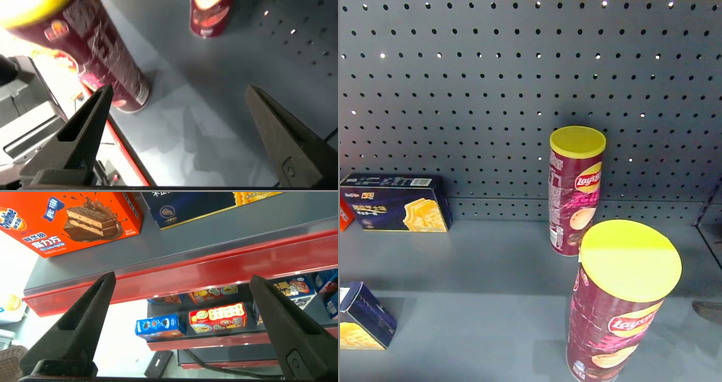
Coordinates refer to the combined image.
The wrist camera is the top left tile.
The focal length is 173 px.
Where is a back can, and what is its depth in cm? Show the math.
Position in the image: (212, 19)
Opposite edges: (190, 18), (228, 18)
Apparent size = 228 - 190 = 38 px
Real size ≈ 6.3 cm
Depth = focal length * real size / apparent size = 173 * 6.3 / 38 = 28.7 cm
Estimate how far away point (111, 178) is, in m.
0.300
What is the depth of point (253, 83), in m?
0.278
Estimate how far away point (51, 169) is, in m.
0.061
